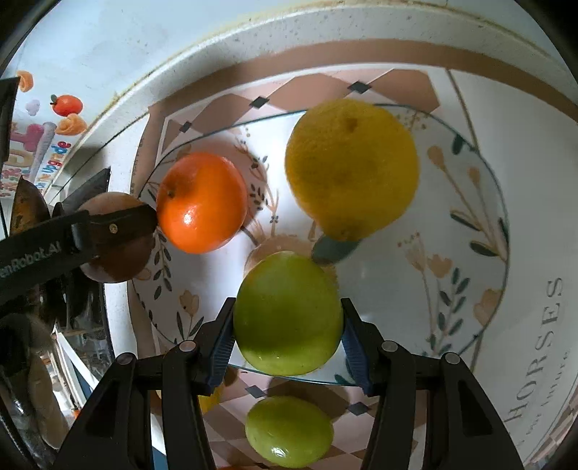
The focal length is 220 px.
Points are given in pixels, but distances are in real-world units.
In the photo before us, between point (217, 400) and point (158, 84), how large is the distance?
0.34 m

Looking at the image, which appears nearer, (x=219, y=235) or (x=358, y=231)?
(x=358, y=231)

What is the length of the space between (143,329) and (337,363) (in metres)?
0.21

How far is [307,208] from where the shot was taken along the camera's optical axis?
87 millimetres

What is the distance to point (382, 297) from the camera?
0.394 ft

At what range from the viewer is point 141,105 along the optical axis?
0.20 m

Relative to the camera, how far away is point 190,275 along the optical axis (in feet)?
0.55

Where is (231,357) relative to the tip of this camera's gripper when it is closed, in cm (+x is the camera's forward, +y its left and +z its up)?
(0.4, 3.8, -3.8)

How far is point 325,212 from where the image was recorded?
8.3 cm

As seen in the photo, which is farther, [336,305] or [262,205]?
[262,205]

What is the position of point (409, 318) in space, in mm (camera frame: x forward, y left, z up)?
(112, -72, -42)

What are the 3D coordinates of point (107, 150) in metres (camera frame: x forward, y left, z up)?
(0.258, 0.302, 0.159)

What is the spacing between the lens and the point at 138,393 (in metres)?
0.05

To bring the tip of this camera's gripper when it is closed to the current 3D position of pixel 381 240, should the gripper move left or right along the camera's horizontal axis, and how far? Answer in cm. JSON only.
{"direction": "right", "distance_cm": 5.3}

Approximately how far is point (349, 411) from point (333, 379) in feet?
0.19

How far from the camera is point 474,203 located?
0.09 metres

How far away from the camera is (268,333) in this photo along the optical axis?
87mm

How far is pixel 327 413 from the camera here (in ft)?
0.45

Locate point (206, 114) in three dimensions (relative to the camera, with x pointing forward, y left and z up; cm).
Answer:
(17.8, 7.9, 12.7)

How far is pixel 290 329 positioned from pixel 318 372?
0.167 ft

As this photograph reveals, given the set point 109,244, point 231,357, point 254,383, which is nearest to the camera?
point 109,244

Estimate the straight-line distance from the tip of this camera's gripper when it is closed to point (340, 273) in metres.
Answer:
0.04

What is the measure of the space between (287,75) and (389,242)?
0.16m

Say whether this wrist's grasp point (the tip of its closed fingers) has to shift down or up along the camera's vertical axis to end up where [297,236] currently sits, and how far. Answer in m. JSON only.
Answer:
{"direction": "up", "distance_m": 0.042}

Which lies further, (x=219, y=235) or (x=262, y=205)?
(x=262, y=205)

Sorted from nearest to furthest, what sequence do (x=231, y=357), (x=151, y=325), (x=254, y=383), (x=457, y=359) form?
(x=457, y=359) < (x=231, y=357) < (x=254, y=383) < (x=151, y=325)

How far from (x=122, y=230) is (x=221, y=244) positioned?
2.35 inches
